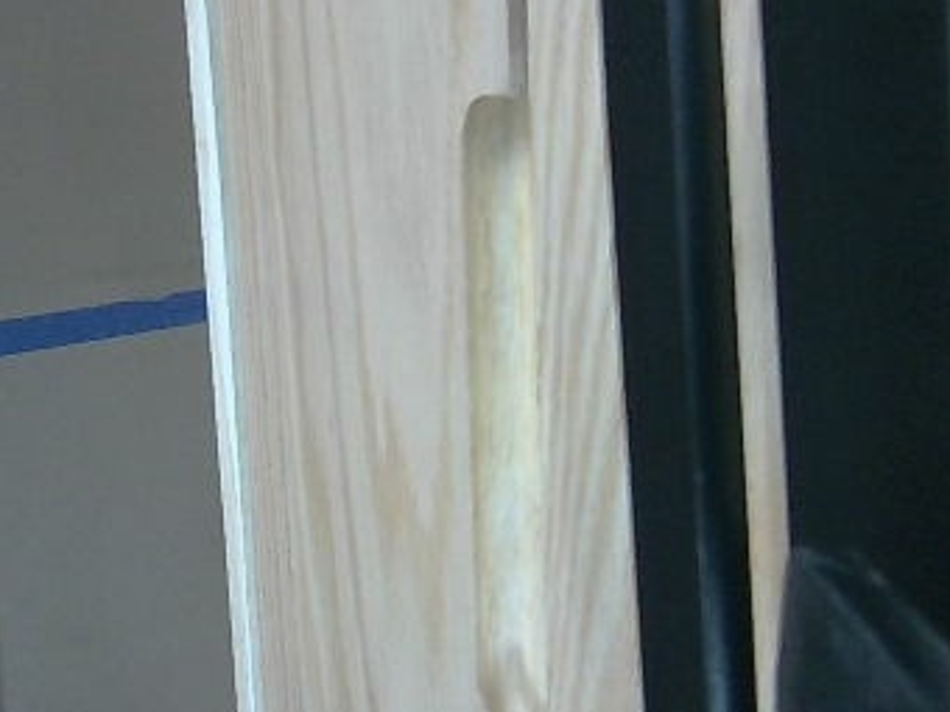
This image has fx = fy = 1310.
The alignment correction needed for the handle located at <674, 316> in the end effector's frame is 0.030 m to the right and 0.038 m up.
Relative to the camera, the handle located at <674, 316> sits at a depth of 0.142 m.
